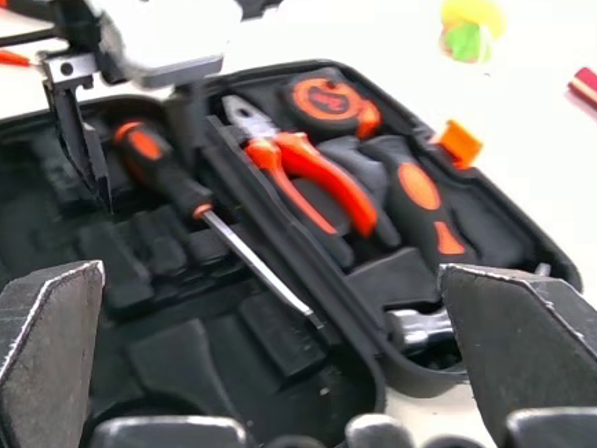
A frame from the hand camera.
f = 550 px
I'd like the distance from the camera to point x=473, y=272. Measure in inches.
3.8 inches
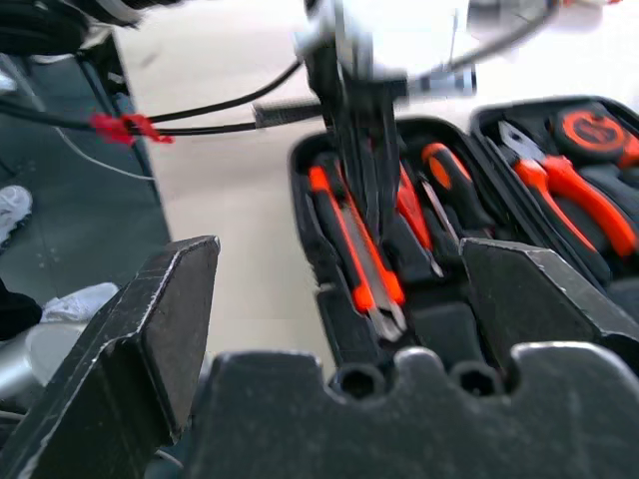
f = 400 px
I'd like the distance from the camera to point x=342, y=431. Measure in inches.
1.7 inches
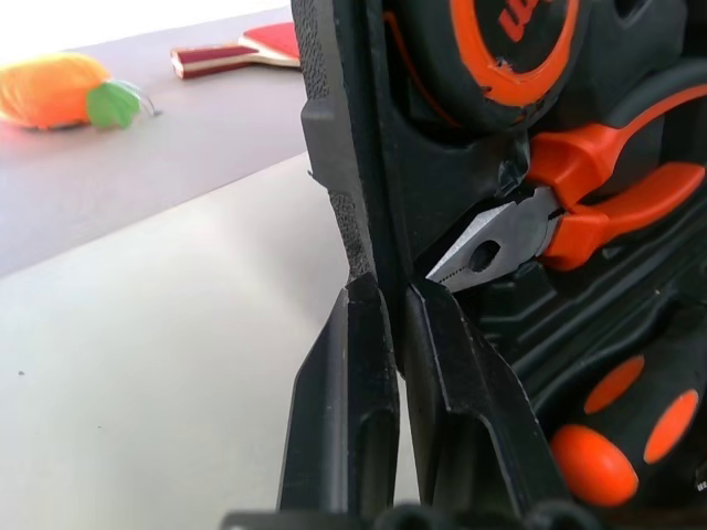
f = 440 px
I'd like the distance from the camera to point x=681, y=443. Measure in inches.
4.2 inches
